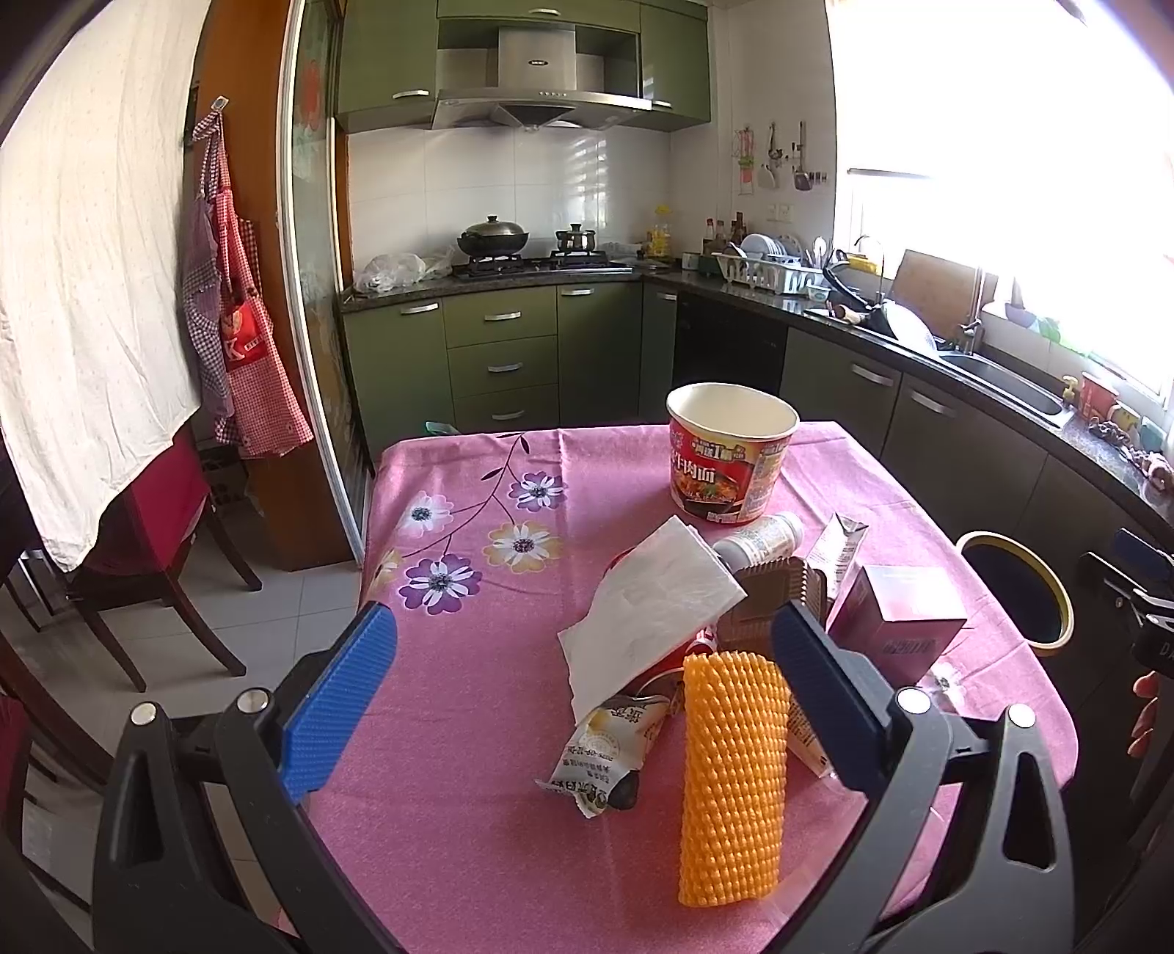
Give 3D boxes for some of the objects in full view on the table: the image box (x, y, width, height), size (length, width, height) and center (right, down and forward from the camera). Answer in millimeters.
1. crumpled snack wrapper: [536, 696, 136, 122], [76, 37, 46], [14, 157, 221] mm

